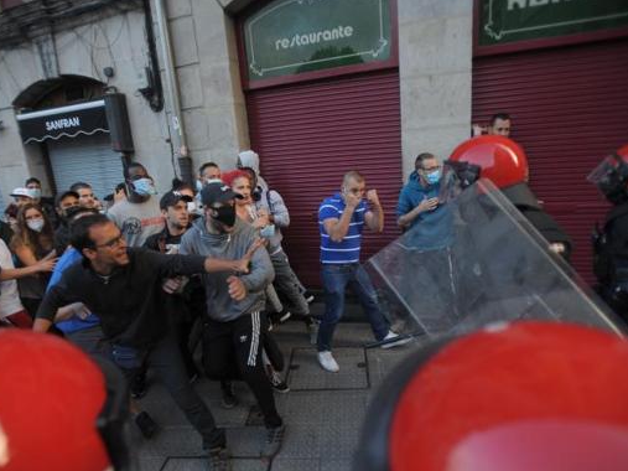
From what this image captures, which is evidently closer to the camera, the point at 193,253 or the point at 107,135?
the point at 193,253

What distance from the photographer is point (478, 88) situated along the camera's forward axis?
177 inches

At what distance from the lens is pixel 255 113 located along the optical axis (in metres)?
5.48

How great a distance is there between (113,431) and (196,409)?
2.09 meters

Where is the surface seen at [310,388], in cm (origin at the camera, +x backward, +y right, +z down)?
(-357, -4, 145)

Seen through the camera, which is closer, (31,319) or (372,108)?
(31,319)

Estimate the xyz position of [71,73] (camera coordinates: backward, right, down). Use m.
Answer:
(-5.94, -3.87, -2.57)

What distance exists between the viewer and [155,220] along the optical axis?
3811mm

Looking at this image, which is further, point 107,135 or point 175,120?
point 107,135

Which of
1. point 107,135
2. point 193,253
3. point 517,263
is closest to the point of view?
point 517,263

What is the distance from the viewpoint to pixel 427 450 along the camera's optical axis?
21.9 inches

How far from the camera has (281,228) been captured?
5.65 m

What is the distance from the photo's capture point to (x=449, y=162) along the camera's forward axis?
248cm

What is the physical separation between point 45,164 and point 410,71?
6727mm

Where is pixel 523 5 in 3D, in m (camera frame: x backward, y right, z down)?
(-4.12, 2.28, -2.50)

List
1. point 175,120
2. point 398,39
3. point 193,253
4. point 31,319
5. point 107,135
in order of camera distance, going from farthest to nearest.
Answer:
point 107,135 → point 175,120 → point 398,39 → point 31,319 → point 193,253

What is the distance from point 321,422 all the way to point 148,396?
1810 millimetres

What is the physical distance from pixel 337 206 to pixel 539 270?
2.48 m

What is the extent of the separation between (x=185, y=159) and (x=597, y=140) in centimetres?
520

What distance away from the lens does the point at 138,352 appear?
2.59m

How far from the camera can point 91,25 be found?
5.61 meters

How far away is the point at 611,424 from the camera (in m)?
0.48

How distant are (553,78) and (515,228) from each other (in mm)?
3821
